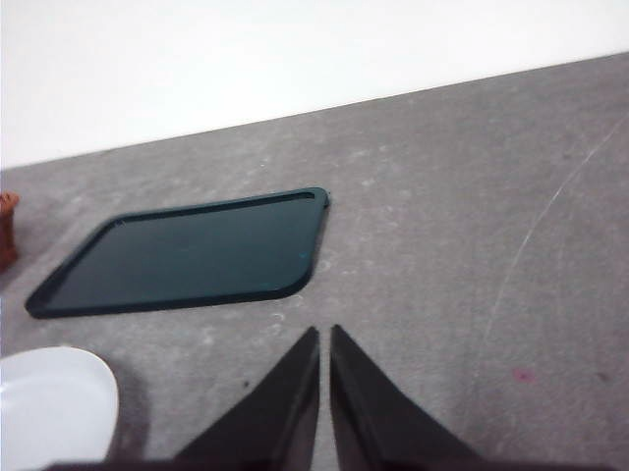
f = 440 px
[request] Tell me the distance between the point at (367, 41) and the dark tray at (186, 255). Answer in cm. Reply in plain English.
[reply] The direct distance between the point at (367, 41) and the dark tray at (186, 255) works out to 41.9 centimeters.
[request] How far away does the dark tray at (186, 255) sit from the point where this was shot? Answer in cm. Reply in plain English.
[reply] The dark tray at (186, 255) is at a depth of 41.5 centimeters.
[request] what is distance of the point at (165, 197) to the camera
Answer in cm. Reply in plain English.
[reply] The distance between the camera and the point at (165, 197) comes out to 54.7 centimeters.
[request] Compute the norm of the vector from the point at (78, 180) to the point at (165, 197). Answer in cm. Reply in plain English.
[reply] Taking depth into account, the point at (78, 180) and the point at (165, 197) are 23.1 centimeters apart.
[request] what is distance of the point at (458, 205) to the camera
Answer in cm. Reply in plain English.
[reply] Looking through the camera, the point at (458, 205) is about 38.4 centimeters away.
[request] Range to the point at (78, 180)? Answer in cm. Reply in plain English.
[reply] Along the camera's viewing axis, the point at (78, 180) is 68.4 centimeters out.
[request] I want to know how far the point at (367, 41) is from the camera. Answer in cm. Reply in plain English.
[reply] From the lens, the point at (367, 41) is about 63.9 centimeters away.
